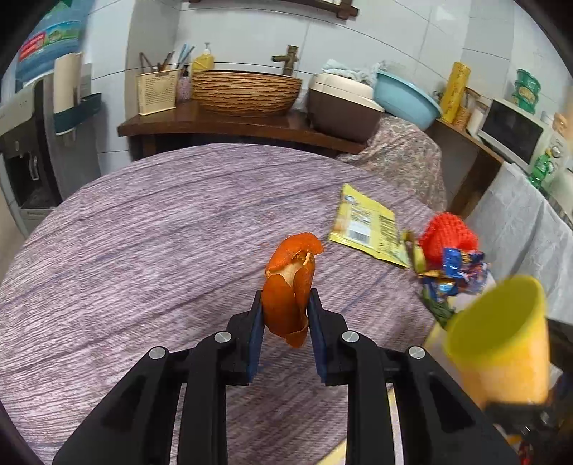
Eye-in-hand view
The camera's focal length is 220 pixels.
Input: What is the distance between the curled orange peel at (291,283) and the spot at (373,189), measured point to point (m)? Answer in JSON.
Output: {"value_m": 0.329}
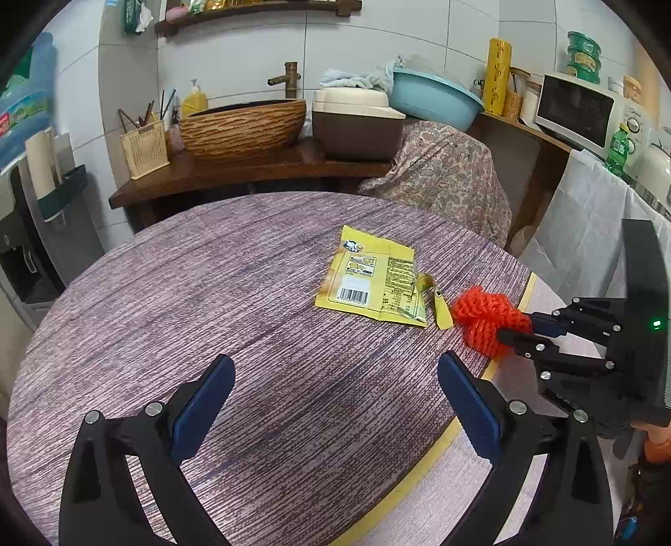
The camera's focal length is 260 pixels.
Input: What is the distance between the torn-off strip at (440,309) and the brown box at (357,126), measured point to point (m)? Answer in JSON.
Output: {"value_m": 0.477}
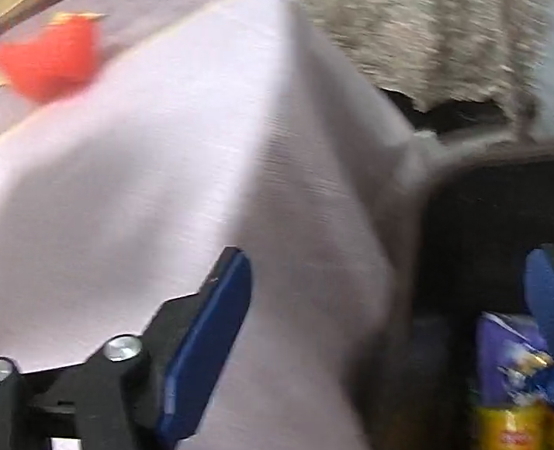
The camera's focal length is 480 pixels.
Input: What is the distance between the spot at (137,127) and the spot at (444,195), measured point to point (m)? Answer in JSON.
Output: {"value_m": 0.249}
